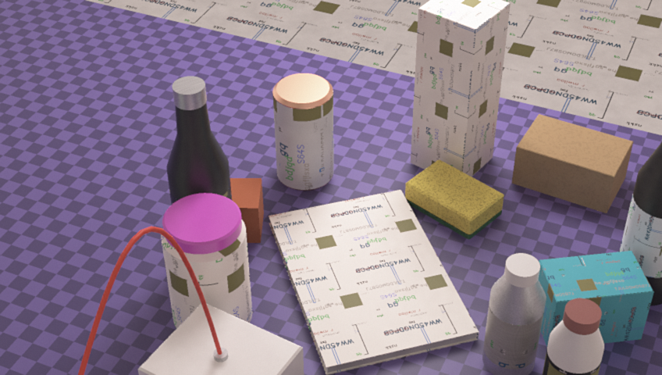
Between the surface at (362,215) and the bottle at (514,318), how far is it? Use a full sentence. -> A string stretched from the bottle at (514,318) to the surface at (362,215) would measure 10.5 inches.
Any idea how far the book at (369,282) is from the surface at (574,38)? Use a full sentence. -> The actual distance between the book at (369,282) and the surface at (574,38) is close to 74.8 inches.
If you measured straight from the box at (571,162) to the surface at (637,211) with a ruler, what would you get? Use a full sentence. -> The box at (571,162) and the surface at (637,211) sit about 6.3 inches from each other.
At what distance from the camera does the box at (571,162) appear? Use a full sentence. -> The box at (571,162) lies at roughly 44.9 inches from the camera.
How much more depth does the surface at (362,215) have than the bottle at (514,318)? Use a full sentence. -> With the bottle at (514,318) set to zero depth, the surface at (362,215) sits at 8.5 inches.
Estimate depth: the surface at (637,211). Use a full sentence. -> The camera sees the surface at (637,211) at a depth of 39.0 inches.
Find the distance between the surface at (330,169) and the surface at (428,209). Use a full sentence. -> The distance of the surface at (330,169) from the surface at (428,209) is about 4.9 inches.
